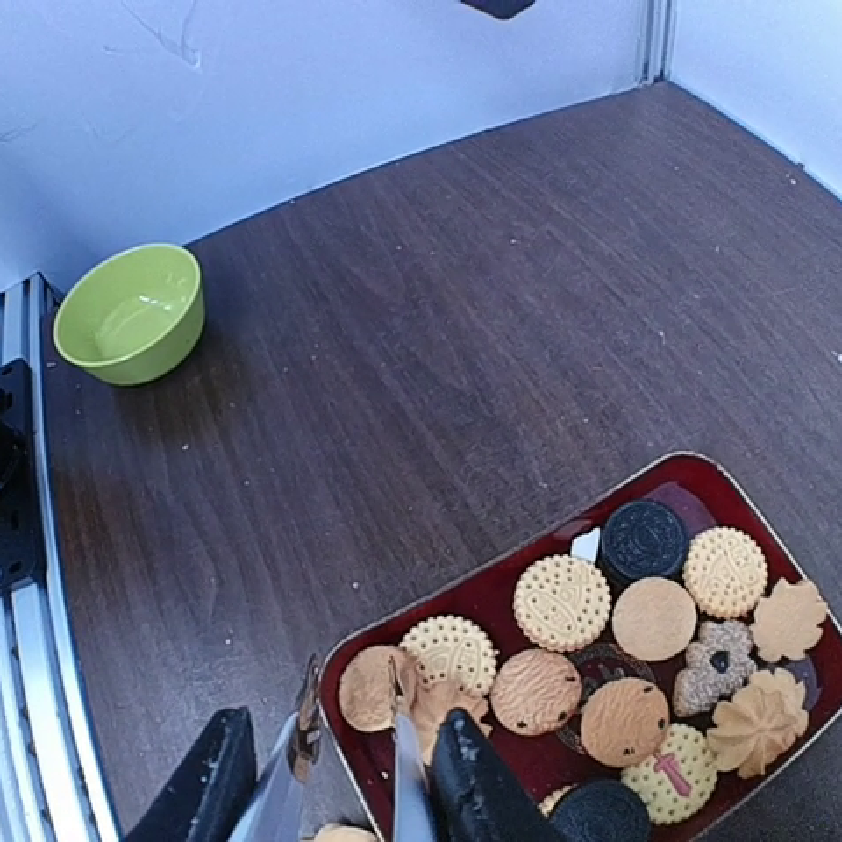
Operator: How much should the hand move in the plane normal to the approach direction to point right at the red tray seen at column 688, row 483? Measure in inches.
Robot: Move 7.4 in to the right and 2.3 in down.
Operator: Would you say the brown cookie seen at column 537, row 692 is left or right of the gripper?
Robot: Right, no doubt.
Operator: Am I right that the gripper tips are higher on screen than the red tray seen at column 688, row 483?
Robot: No.
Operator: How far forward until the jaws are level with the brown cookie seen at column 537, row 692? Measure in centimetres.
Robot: Approx. 10.9 cm.
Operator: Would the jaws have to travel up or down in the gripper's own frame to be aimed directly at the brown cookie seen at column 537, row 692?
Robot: It's down in the gripper's frame.
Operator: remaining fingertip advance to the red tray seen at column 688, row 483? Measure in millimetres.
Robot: Approximately 180 mm.
